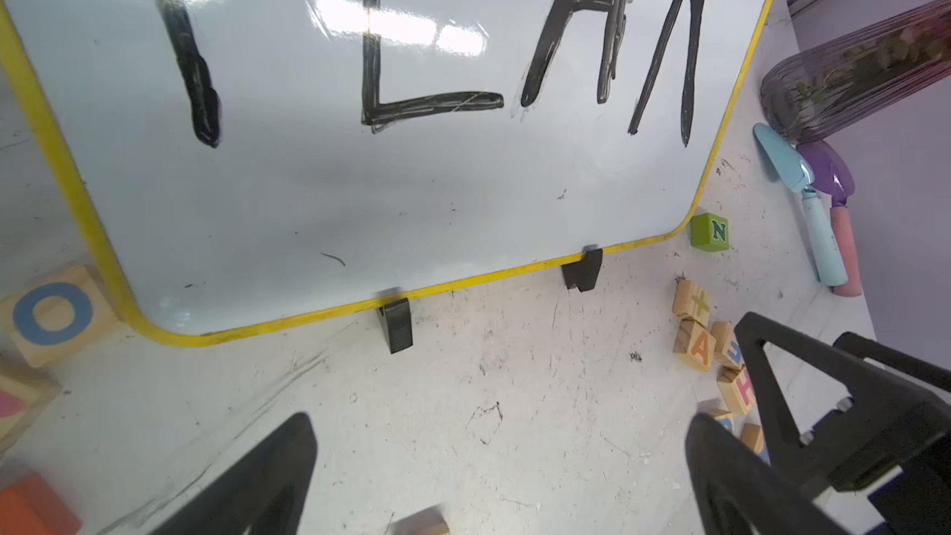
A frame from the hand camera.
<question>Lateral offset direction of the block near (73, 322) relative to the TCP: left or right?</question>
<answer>That's left.</answer>
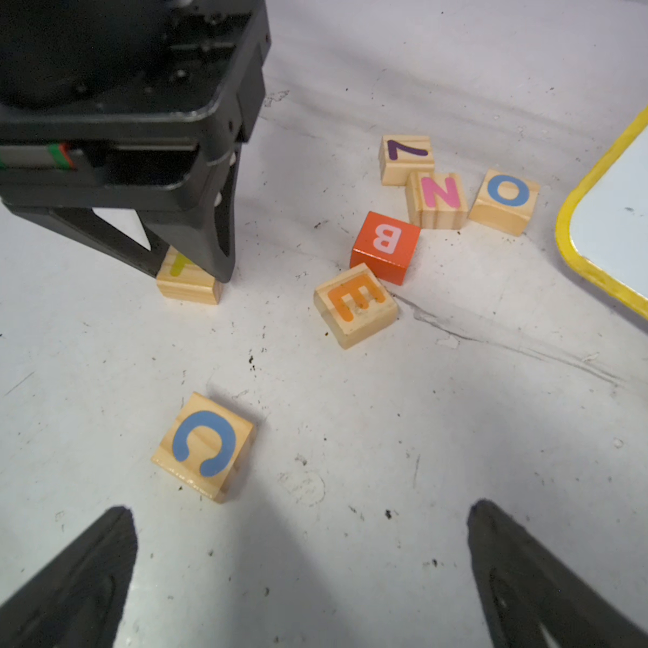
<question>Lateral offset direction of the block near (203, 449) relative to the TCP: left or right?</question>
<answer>That's left.</answer>
